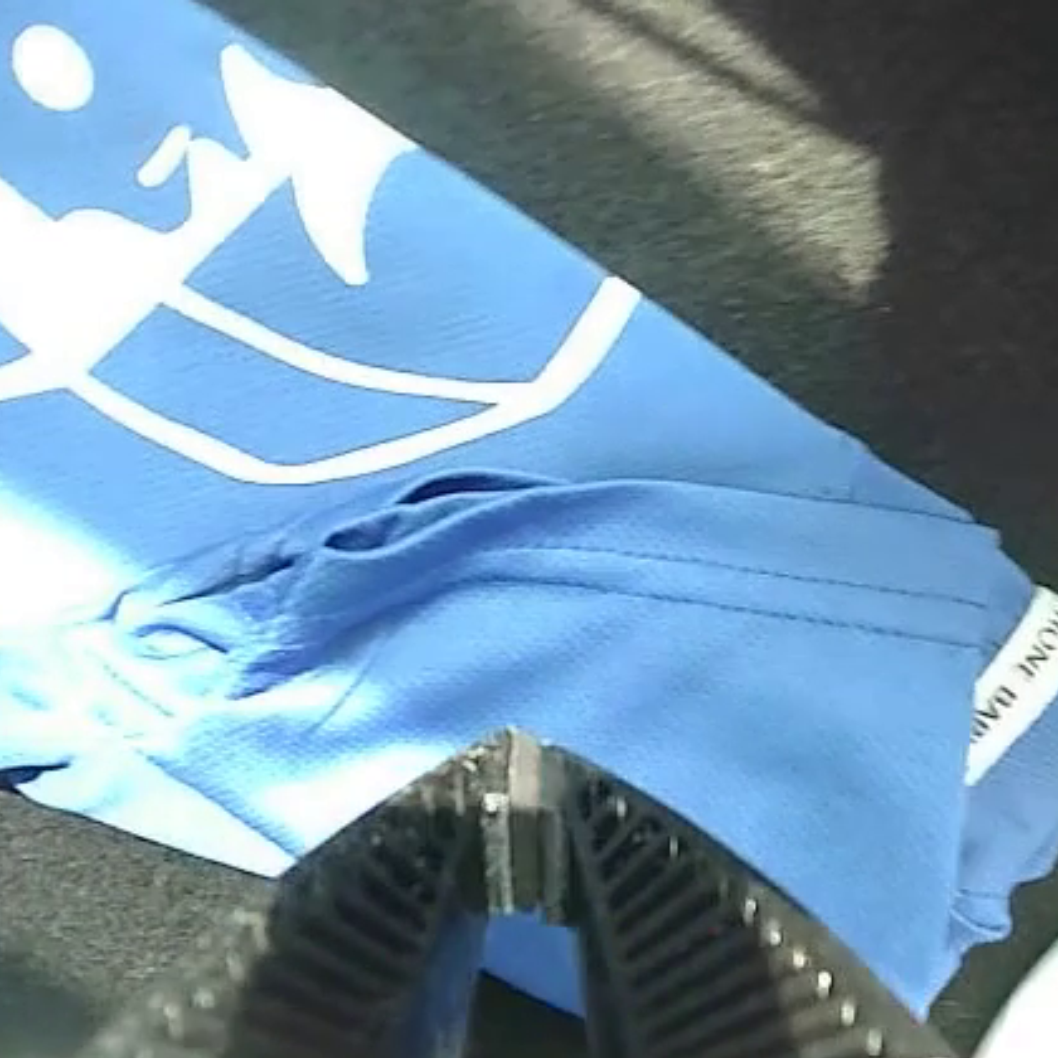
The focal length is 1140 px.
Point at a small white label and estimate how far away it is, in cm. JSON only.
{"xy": [1034, 683], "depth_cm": 18.7}
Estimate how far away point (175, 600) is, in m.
0.196
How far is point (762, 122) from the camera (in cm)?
18.8
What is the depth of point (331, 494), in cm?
19.4
